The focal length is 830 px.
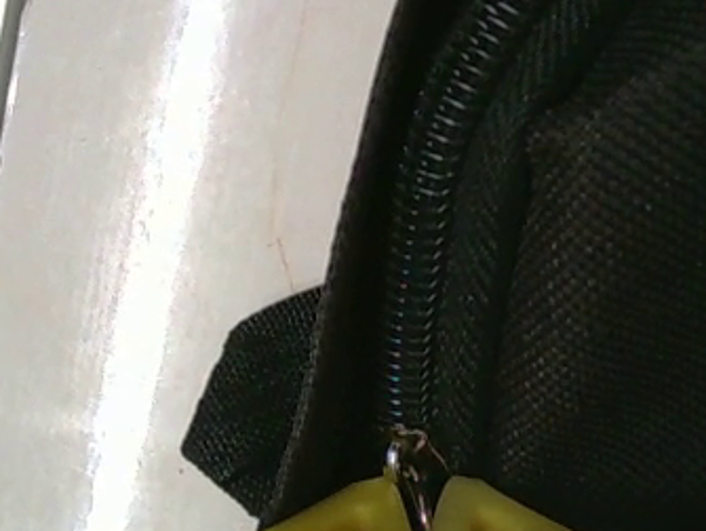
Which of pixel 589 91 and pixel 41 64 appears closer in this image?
pixel 589 91

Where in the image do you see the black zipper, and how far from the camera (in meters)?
(449, 188), 0.095 meters

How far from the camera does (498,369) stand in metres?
0.090

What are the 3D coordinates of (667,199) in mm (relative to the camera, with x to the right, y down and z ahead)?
(32, -7, 82)

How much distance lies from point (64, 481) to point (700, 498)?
0.122 meters

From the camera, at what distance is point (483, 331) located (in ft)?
0.292

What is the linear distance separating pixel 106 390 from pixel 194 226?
3.6cm

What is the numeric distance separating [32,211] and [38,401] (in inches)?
1.45

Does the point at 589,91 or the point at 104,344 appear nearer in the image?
the point at 589,91

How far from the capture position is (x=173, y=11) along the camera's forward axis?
15.8 cm

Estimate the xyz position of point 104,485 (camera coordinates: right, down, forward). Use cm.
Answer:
(-4.8, 4.2, 16.5)

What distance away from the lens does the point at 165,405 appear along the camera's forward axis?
6.41 inches

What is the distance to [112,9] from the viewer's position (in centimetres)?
16.0

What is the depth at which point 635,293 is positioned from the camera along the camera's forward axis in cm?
8.4

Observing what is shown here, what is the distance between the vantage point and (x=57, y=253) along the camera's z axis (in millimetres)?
164

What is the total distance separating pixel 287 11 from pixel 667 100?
0.093 metres

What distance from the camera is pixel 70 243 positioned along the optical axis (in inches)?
6.43
